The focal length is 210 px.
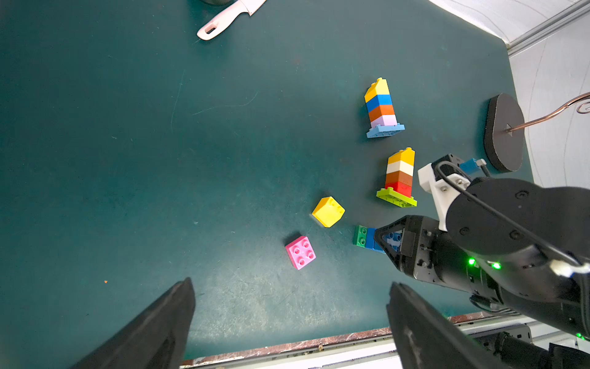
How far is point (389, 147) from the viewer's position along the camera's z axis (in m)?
0.397

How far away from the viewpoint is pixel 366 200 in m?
0.360

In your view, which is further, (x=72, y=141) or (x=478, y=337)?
(x=478, y=337)

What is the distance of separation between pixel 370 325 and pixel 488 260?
235 millimetres

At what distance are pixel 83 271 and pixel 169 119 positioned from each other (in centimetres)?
18.9

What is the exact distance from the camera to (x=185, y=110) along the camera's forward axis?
0.286 m

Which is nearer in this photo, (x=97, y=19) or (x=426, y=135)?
(x=97, y=19)

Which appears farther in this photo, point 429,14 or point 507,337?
point 429,14

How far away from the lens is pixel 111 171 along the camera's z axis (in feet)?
0.812

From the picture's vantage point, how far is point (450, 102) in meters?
0.484

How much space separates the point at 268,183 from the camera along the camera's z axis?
30.7 cm

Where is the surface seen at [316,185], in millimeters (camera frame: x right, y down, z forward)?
(39, 9, 333)

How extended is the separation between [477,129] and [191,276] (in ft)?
2.196

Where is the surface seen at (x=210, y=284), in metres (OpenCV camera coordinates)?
(-0.103, 0.125, 0.262)

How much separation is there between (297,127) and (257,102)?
73mm

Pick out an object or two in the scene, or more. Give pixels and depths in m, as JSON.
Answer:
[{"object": "dark teal mat", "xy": [127, 160], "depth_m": 0.255}, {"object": "pink brick", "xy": [300, 252], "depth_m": 0.285}, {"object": "yellow brick", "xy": [328, 212], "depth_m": 0.305}]

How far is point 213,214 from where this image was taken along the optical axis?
0.276m

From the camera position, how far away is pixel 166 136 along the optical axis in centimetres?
27.2
